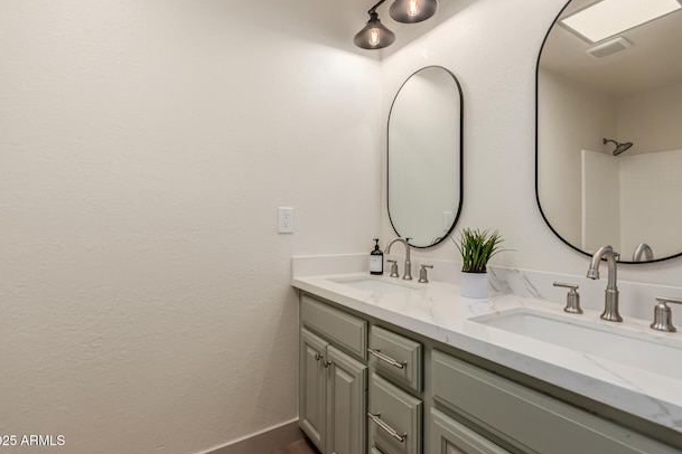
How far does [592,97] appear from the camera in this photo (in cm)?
115

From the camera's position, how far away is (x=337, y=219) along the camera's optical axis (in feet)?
6.28

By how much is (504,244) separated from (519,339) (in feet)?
2.19

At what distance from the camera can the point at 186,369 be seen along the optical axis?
153 cm

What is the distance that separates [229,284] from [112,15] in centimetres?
121

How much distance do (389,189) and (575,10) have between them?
3.69 ft

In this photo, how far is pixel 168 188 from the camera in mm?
1488

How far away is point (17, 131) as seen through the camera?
124 centimetres

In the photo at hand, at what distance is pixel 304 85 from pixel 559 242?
1388 millimetres

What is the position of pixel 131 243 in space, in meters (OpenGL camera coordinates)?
(-0.86, -0.07, -1.42)

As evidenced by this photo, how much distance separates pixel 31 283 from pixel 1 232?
0.67ft

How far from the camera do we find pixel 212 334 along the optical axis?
5.18ft

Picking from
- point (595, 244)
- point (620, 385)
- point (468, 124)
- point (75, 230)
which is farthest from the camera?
point (468, 124)

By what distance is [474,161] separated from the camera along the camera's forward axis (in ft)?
5.02

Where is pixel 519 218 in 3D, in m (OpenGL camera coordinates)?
(0.70, 0.03, -1.35)

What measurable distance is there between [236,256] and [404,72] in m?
1.36

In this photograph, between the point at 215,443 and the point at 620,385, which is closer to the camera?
the point at 620,385

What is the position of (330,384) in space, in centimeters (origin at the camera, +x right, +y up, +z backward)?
(-4, -66, -145)

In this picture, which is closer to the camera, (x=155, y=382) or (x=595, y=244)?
(x=595, y=244)

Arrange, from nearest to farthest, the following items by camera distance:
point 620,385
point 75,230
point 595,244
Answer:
point 620,385 → point 595,244 → point 75,230

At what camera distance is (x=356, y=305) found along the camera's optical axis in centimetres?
125

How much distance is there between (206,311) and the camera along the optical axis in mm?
1569
